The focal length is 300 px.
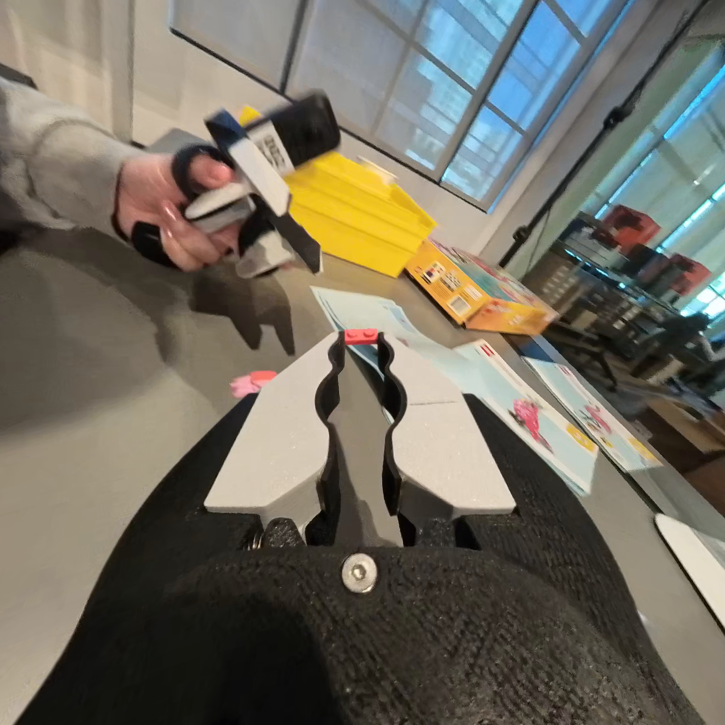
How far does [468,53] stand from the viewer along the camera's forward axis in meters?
2.38

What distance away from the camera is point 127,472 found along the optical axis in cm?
14.4

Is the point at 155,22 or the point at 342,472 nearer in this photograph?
the point at 342,472

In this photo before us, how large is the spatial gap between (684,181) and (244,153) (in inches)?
220.20

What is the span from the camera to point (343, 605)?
47 mm

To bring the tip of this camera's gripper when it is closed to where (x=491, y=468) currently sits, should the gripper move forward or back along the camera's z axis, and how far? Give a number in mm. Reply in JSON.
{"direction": "back", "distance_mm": 82}

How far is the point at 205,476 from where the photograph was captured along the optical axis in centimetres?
7.0

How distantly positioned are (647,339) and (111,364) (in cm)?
415.4

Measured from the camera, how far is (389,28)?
7.129 feet

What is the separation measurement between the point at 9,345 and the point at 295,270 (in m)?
0.26

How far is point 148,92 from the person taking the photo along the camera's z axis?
1982mm

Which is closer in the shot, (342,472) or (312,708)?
(312,708)

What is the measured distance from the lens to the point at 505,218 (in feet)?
10.92

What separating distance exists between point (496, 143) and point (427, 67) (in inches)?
36.56

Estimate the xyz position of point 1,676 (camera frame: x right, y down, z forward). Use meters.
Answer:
(-0.109, 0.095, 0.092)

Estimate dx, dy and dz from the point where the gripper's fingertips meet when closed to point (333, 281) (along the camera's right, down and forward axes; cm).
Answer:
(-3.7, -9.2, 24.1)

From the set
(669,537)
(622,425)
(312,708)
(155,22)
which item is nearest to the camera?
(312,708)

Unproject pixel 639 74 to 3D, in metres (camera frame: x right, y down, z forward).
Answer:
(2.200, -2.284, 2.413)

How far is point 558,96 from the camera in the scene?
2.71 metres

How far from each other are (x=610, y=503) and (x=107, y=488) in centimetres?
40.4

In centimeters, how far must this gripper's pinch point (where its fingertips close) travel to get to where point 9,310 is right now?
20.6

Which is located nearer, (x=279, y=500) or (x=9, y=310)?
(x=279, y=500)

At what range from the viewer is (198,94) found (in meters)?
2.06

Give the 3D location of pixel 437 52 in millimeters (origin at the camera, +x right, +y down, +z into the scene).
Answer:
(571, -2371, 2328)

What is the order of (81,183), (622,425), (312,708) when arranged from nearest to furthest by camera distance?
(312,708)
(81,183)
(622,425)

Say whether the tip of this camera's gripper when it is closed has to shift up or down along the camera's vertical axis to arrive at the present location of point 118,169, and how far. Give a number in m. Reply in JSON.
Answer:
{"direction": "up", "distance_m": 0.129}

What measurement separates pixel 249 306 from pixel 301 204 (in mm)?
194
